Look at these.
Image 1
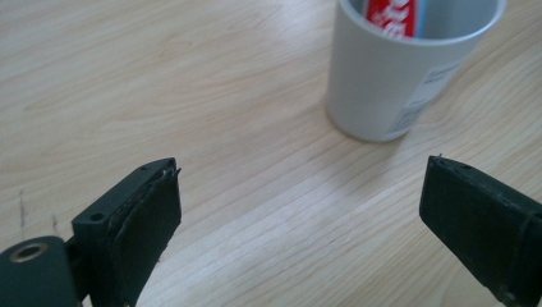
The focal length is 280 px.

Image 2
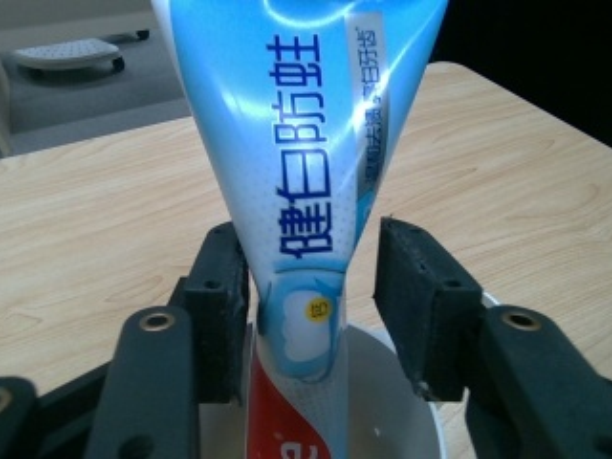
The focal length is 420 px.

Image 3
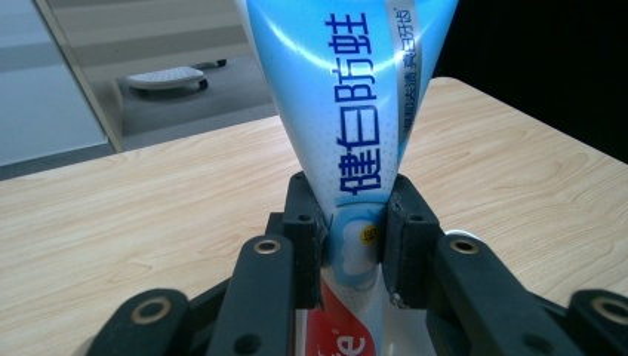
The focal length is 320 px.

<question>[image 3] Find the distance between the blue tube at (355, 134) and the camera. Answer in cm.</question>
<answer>Around 8.0 cm.</answer>
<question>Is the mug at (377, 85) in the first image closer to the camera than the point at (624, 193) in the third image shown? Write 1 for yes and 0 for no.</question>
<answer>1</answer>
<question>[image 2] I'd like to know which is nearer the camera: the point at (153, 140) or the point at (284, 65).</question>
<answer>The point at (284, 65).</answer>
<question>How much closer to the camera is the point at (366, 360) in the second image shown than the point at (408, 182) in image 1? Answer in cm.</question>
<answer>5.3 cm.</answer>
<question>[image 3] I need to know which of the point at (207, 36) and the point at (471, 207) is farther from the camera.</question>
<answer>The point at (207, 36).</answer>
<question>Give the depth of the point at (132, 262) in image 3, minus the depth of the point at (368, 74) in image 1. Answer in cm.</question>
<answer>11.8 cm.</answer>
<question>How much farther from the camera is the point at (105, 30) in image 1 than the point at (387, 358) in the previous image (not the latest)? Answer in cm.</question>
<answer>15.3 cm.</answer>
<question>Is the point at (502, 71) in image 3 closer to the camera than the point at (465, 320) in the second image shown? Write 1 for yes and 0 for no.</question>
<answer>0</answer>
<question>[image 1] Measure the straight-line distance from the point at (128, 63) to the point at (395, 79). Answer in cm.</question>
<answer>Around 23.6 cm.</answer>
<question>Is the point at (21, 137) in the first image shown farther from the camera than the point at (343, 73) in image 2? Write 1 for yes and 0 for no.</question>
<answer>1</answer>
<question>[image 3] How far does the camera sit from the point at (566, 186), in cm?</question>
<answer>Around 32.4 cm.</answer>
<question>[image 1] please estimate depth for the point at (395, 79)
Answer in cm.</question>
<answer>Around 14.3 cm.</answer>
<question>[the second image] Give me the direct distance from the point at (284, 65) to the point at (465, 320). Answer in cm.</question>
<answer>Around 5.5 cm.</answer>
